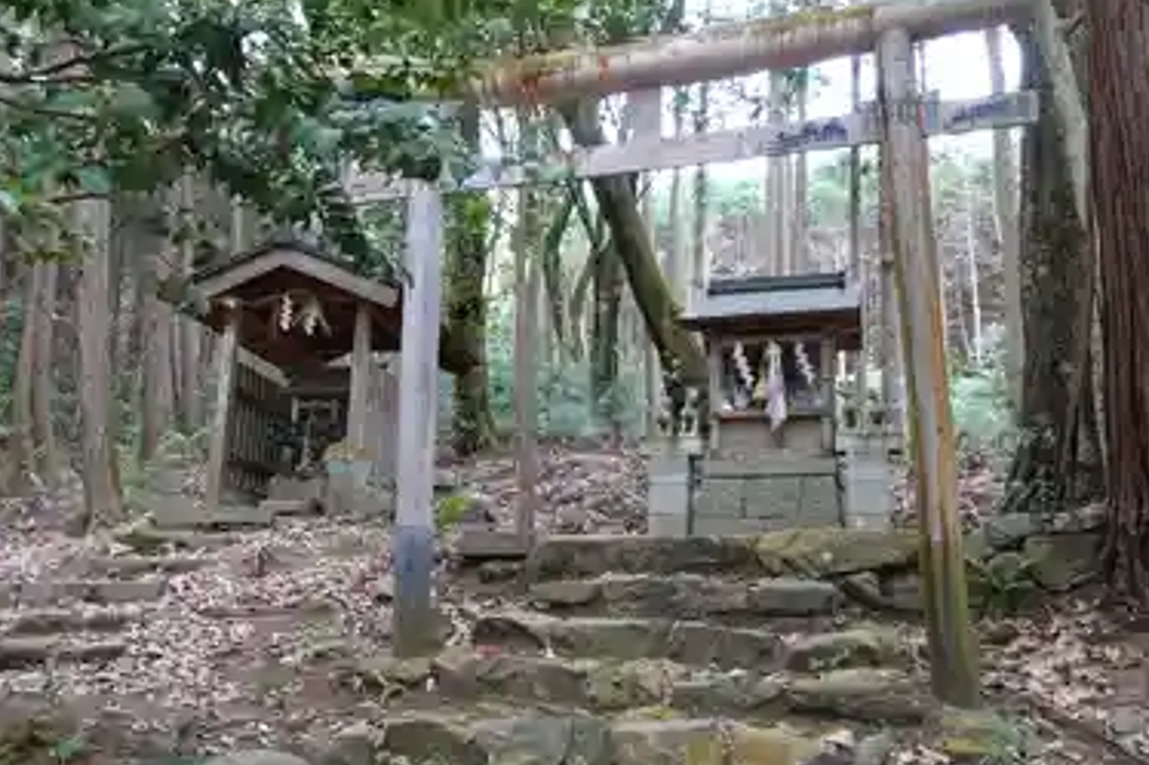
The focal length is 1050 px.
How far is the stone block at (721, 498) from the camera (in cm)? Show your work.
Endpoints: (694, 498), (743, 498)
Real span: about 38.6 cm
Apparent span = 743 - 694 = 49 px
Distance = focal length * real span / apparent span = 1050 * 38.6 / 49 = 827.1 cm
